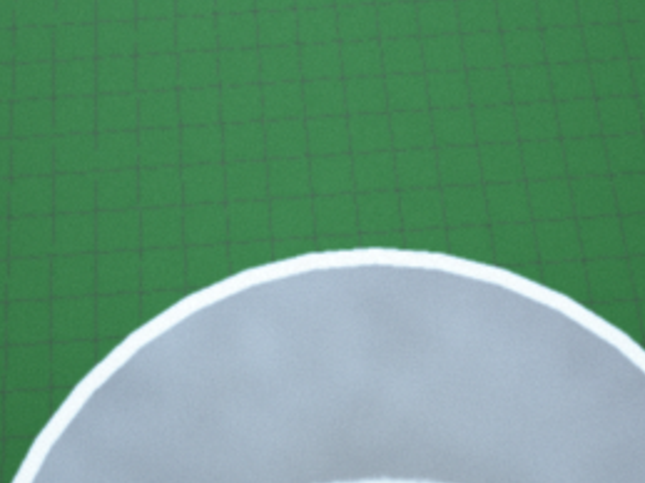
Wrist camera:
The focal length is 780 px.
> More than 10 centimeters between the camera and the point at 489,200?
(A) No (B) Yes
B
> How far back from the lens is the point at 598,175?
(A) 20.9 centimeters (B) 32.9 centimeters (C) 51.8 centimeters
A
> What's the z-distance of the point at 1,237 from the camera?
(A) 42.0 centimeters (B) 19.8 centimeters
B
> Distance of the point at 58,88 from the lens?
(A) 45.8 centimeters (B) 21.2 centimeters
B
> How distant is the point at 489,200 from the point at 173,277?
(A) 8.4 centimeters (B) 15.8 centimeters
A
